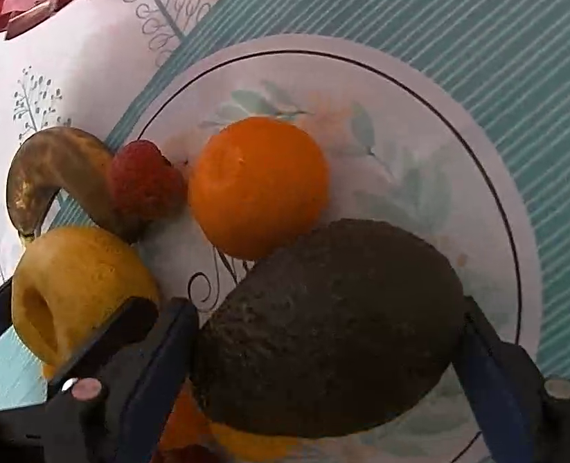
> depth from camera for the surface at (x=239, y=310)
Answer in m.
0.103 m
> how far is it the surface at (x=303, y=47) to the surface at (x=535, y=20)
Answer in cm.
8.5 cm
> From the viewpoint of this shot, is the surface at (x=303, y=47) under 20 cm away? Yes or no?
yes
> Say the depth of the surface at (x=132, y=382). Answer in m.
0.081 m
